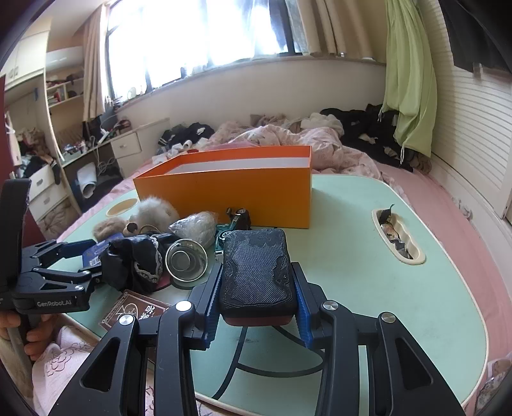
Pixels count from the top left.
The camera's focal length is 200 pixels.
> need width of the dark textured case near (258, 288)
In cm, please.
Around 3.7 cm, I'd say.
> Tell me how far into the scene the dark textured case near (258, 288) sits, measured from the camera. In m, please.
0.091 m from the camera.
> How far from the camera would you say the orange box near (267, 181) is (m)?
The orange box near (267, 181) sits about 0.192 m away.
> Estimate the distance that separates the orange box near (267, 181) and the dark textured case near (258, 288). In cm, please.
12.3 cm
